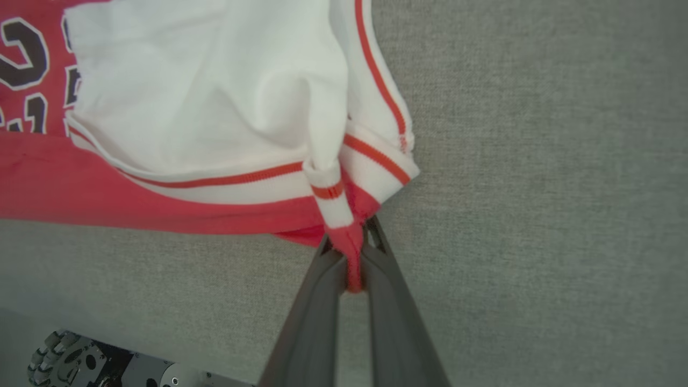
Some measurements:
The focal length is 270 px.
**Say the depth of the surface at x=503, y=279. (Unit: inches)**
It's roughly 4 in from the lens.

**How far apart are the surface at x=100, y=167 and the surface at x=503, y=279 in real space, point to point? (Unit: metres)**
I'd say 0.21 m.

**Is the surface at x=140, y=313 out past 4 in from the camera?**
yes

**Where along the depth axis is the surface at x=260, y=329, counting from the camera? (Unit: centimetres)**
Roughly 14 cm.

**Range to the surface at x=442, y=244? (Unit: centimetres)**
Looks like 11 cm.

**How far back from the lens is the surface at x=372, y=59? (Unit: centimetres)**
11 cm or so.

